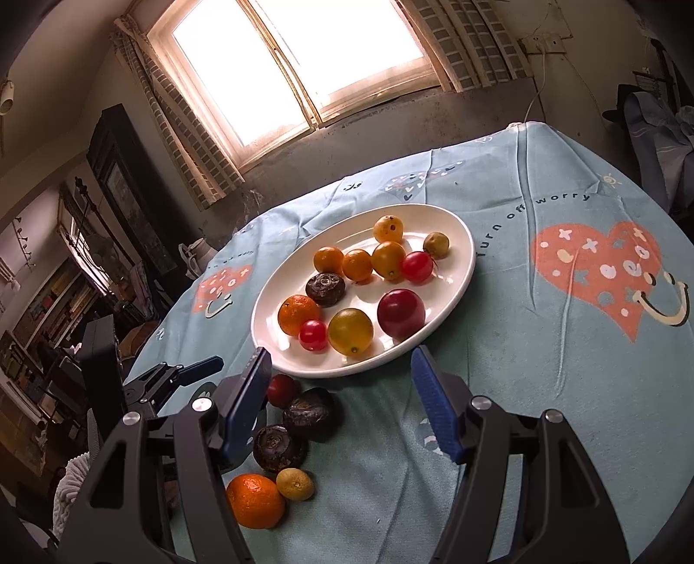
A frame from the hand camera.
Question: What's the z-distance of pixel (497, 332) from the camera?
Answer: 17.1 cm.

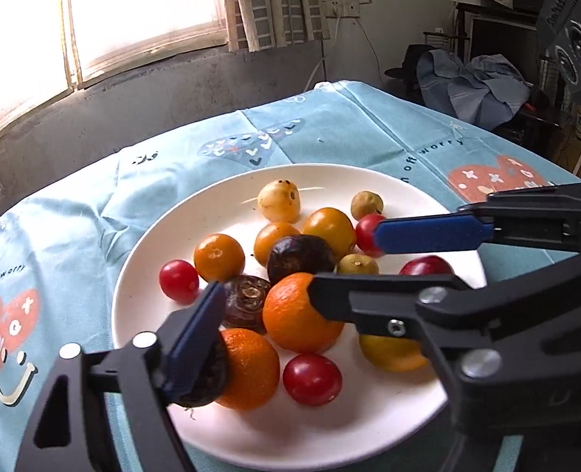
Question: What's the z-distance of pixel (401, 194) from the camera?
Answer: 23.4 cm.

